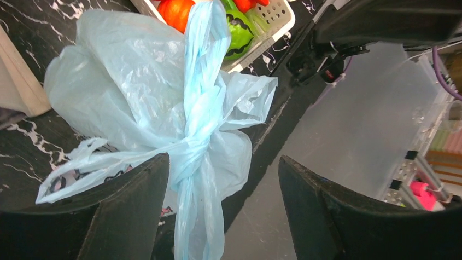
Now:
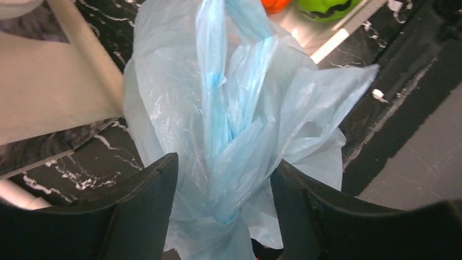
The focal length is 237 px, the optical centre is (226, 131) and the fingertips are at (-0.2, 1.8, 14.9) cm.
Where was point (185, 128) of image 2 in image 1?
[152, 96]
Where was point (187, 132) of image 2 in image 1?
[154, 99]
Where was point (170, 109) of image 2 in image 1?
[140, 81]
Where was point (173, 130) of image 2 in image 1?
[143, 96]
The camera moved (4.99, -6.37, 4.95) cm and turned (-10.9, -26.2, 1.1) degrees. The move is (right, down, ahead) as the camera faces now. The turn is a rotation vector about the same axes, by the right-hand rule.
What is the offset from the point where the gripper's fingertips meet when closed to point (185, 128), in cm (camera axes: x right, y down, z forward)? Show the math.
In image 1: (152, 96)
Lens distortion: small
With the camera's turn undone = (152, 96) rotated by (10.9, 26.2, -1.1) degrees = (261, 50)
Parallax in y = 50 - 128 = -78 px
Pixels from centre = 50 - 131 = -81 px
Depth = (focal length * move down - pixels from centre * move ahead) / parallax = (237 * (-6.37) - (-81) * 4.95) / (-78) = (-1509.69 - (-400.95)) / (-78) = -1108.74 / (-78) = 14.2 cm
Right of the camera = (x - centre x) * depth / focal length = (185 - 226) * 14.2 / 237 = -2.5 cm
Down from the camera = (y - centre y) * depth / focal length = (128 - 131) * 14.2 / 237 = -0.2 cm
From the fingertips = (right, down, depth) - fingertips = (-2.5, -0.2, 14.2) - (-0.2, 1.8, 14.9) = (-2.3, -2.0, -0.7) cm
Between the fingers? no
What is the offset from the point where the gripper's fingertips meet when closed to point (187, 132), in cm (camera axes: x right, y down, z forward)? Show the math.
In image 1: (154, 99)
Lens distortion: small
With the camera's turn undone = (154, 99) rotated by (10.9, 26.2, -1.1) degrees = (263, 53)
Parallax in y = 53 - 132 = -79 px
Pixels from centre = 53 - 131 = -78 px
Depth = (focal length * move down - pixels from centre * move ahead) / parallax = (237 * (-6.37) - (-78) * 4.95) / (-79) = (-1509.69 - (-386.1)) / (-79) = -1123.59 / (-79) = 14.2 cm
Right of the camera = (x - centre x) * depth / focal length = (187 - 226) * 14.2 / 237 = -2.3 cm
Down from the camera = (y - centre y) * depth / focal length = (132 - 131) * 14.2 / 237 = 0.1 cm
From the fingertips = (right, down, depth) - fingertips = (-2.3, 0.1, 14.2) - (-0.2, 1.8, 14.9) = (-2.1, -1.7, -0.7) cm
Between the fingers? maybe
